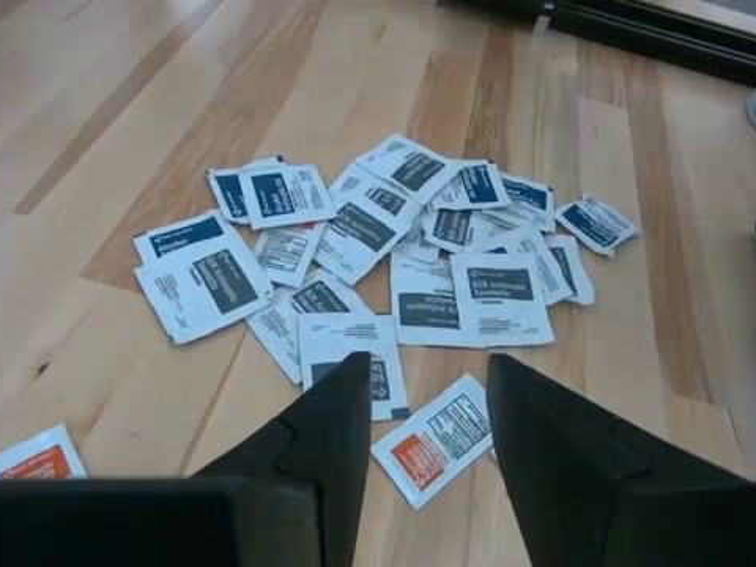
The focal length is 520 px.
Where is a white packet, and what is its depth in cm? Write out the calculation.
Location: (429, 449)
Edge pixels: (418, 409), (464, 468)
Span in the image = √((464 − 418)² + (468 − 409)²) = 75 px
Real span ≈ 3.3 cm
Distance from the camera = focal length × real span / span in the image = 520 × 3.3 / 75 = 22.9 cm
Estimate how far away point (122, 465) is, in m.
0.21
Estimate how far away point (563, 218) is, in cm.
33.9
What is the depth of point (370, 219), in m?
0.31
